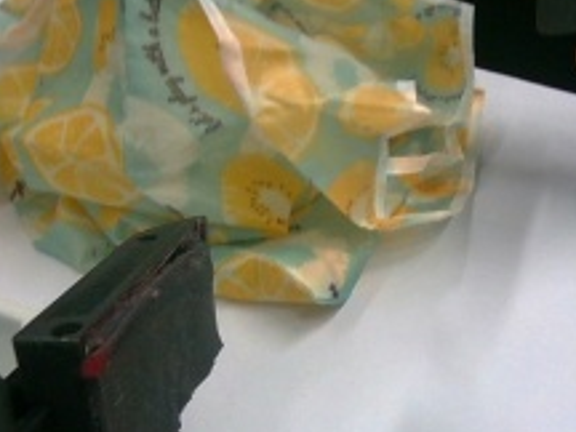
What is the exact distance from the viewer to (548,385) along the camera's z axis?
204mm

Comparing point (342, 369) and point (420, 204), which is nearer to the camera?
point (342, 369)

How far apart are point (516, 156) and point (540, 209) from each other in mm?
58

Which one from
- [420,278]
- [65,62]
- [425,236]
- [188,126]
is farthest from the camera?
[425,236]

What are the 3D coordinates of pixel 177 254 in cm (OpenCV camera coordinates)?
(-1.6, 0.6, 8.8)

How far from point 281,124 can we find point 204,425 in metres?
0.100

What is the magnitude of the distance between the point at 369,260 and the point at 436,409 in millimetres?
81

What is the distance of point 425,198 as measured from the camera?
0.873ft

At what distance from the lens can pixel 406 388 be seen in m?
0.202

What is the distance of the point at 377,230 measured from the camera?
24.3 centimetres

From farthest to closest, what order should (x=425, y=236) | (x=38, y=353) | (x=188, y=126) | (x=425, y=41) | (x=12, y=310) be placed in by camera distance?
(x=425, y=41) → (x=425, y=236) → (x=188, y=126) → (x=12, y=310) → (x=38, y=353)

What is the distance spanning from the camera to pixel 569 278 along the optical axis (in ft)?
0.830

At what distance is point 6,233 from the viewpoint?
0.265 m

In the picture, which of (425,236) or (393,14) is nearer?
(425,236)

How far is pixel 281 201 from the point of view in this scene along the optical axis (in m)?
0.238

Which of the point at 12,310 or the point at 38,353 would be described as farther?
the point at 12,310

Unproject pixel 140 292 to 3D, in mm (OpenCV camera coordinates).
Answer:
(-18, 10, 77)

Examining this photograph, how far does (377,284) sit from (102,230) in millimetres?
113

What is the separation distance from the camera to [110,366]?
0.222 ft

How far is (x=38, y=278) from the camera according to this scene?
0.799 feet

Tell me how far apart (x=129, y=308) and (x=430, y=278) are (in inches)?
7.70

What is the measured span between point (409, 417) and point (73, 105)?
0.161 meters

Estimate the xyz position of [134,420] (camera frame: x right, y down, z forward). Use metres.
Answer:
(-0.018, 0.025, 0.073)
